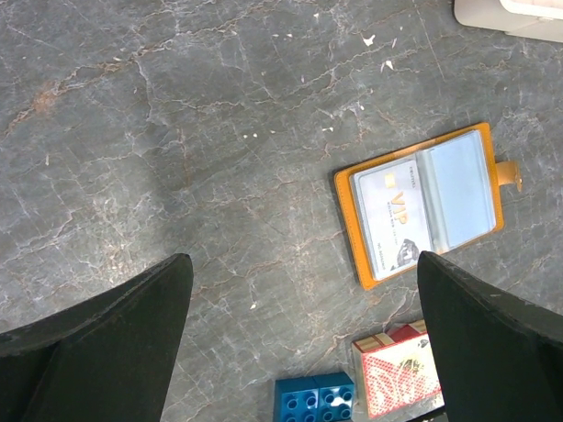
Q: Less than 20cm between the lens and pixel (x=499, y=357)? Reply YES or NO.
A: YES
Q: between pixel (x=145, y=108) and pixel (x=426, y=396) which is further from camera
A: Pixel (x=426, y=396)
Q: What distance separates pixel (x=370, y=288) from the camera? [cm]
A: 34.1cm
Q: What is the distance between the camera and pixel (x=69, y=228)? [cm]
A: 27.2cm
